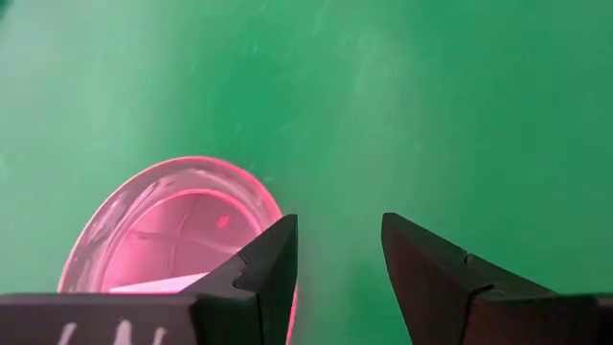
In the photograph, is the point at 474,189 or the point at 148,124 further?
the point at 148,124

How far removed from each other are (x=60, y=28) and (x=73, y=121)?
0.121 meters

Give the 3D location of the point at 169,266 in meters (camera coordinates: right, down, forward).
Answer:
(-0.082, 0.054, 0.182)

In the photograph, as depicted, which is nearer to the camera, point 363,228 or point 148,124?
point 363,228

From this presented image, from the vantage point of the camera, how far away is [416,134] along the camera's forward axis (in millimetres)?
174

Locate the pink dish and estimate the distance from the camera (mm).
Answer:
[171,230], 189 mm

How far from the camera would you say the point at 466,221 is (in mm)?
152

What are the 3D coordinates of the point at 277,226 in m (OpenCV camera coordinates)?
(-0.009, 0.015, 0.092)

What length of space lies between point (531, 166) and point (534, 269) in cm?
5.0

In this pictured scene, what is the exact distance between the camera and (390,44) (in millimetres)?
198

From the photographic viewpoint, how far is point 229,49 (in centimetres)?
23.2

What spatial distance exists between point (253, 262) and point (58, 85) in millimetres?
300

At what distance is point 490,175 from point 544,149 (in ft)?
0.096

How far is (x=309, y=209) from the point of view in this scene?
0.572ft

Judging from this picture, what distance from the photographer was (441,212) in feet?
0.514

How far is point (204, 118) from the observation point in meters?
0.214

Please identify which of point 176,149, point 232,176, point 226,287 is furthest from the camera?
point 176,149

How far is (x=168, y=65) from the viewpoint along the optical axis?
24.2cm
